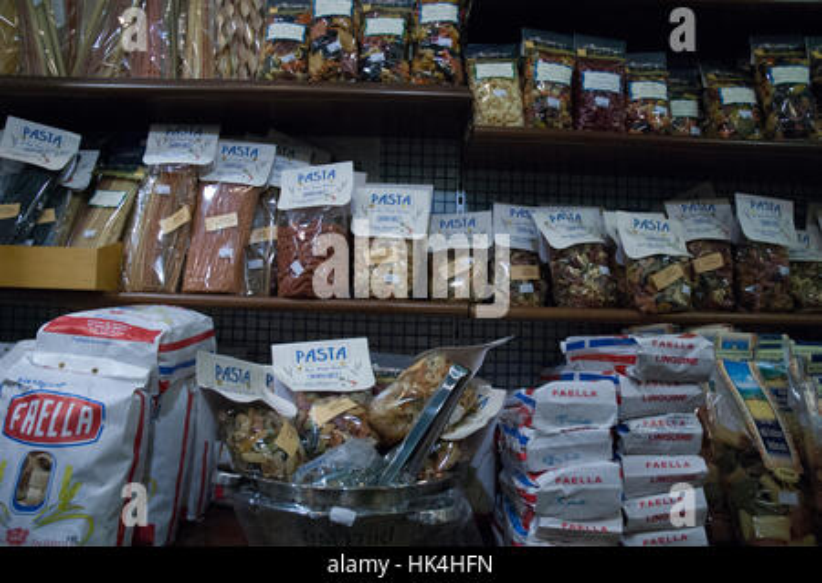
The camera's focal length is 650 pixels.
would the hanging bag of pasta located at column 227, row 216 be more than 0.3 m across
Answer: No.
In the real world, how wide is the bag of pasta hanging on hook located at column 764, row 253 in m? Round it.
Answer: Close to 0.1 m.
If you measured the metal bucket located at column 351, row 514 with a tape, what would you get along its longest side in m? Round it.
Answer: 0.4 m or so.
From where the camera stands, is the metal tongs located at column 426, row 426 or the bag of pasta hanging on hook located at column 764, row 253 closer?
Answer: The metal tongs is nearer the lens.
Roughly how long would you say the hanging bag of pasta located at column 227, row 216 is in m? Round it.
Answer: I'd put the hanging bag of pasta located at column 227, row 216 at 0.3 m.
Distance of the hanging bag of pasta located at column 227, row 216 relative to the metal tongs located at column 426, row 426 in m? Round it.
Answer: Approximately 0.7 m.
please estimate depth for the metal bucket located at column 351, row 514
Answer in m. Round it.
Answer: 1.0 m or so.
